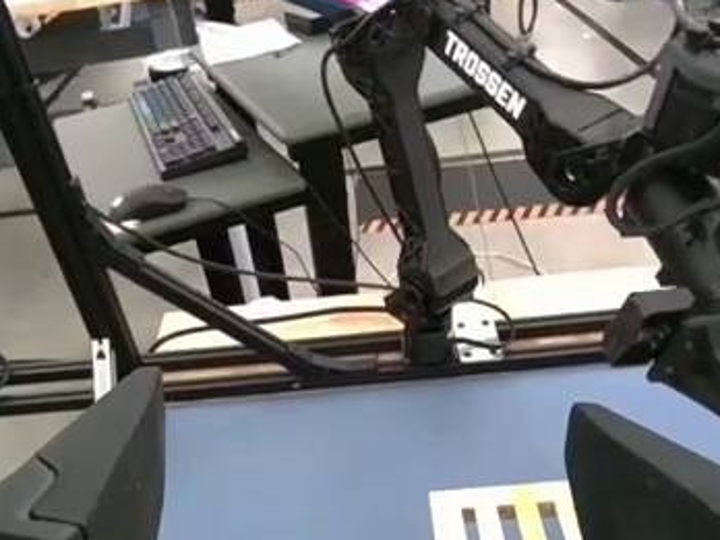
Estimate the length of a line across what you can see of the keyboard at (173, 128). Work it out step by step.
Real span ≈ 15.1 cm
Edge pixels: (146, 139), (221, 111)
Apparent span = √((221 − 146)² + (139 − 111)²) = 80 px
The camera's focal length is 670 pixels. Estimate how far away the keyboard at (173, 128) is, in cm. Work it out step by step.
Depth = focal length × real span ÷ apparent span = 670 × 15.1 ÷ 80 = 126.5 cm
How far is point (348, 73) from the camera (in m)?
0.649
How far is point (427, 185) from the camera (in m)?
0.695
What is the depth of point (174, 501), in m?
0.687
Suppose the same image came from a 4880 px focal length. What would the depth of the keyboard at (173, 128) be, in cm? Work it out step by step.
Depth = focal length × real span ÷ apparent span = 4880 × 15.1 ÷ 80 = 921.1 cm
